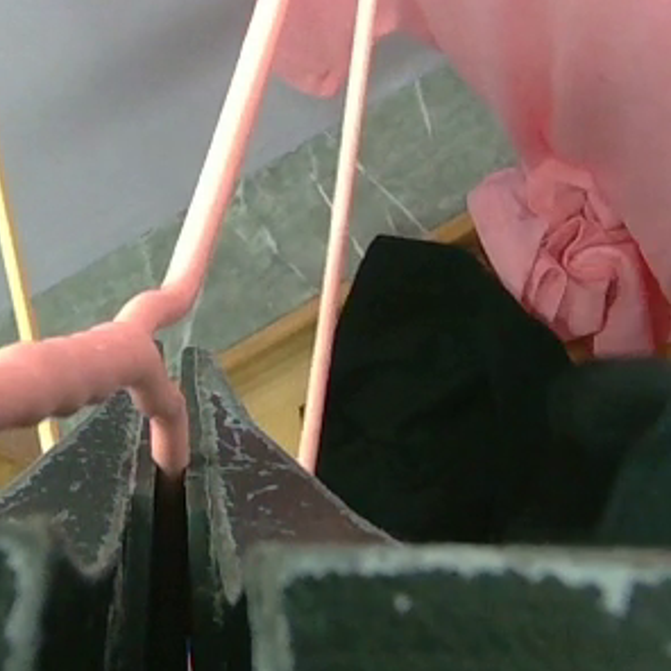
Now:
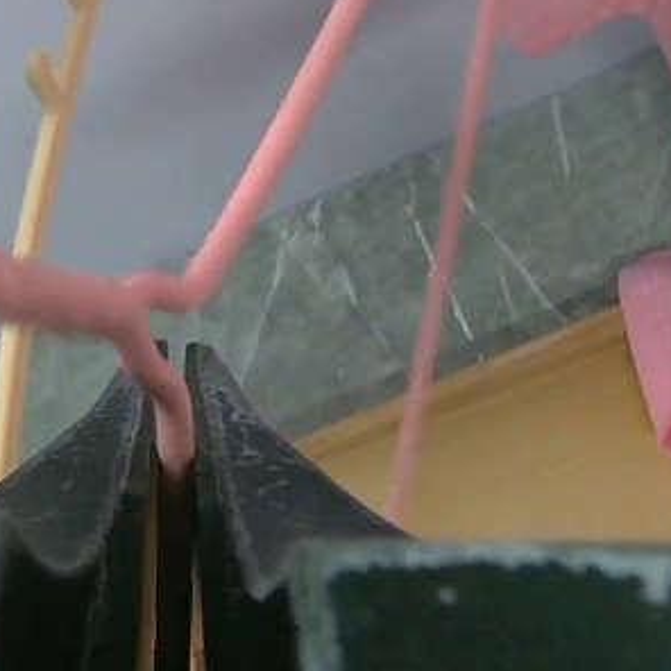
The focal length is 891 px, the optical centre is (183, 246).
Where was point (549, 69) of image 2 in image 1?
[407, 56]
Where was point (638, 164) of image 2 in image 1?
[482, 119]
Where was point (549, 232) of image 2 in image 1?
[420, 177]
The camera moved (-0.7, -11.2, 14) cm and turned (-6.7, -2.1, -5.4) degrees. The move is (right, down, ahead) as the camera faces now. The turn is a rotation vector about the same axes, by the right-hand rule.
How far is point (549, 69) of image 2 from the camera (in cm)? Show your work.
Match in image 1: (407, 56)
Lens distortion: small
Without the rotation = (407, 56) rotated by (6.7, 2.1, 5.4) degrees = (472, -34)
Parallax in y = -34 - 69 = -103 px
Pixels from centre = -34 - 246 = -280 px
Depth = (focal length * move down - pixels from centre * move ahead) / parallax = (891 * (-11.2) - (-280) * 14) / (-103) = (-9979.2 - (-3920)) / (-103) = -6059.2 / (-103) = 58.8 cm
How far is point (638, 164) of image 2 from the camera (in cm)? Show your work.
Match in image 1: (482, 119)
Lens distortion: small
Without the rotation = (482, 119) rotated by (6.7, 2.1, 5.4) degrees = (542, 40)
Parallax in y = 40 - 164 = -124 px
Pixels from centre = 40 - 246 = -206 px
Depth = (focal length * move down - pixels from centre * move ahead) / parallax = (891 * (-11.2) - (-206) * 14) / (-124) = (-9979.2 - (-2884)) / (-124) = -7095.2 / (-124) = 57.2 cm
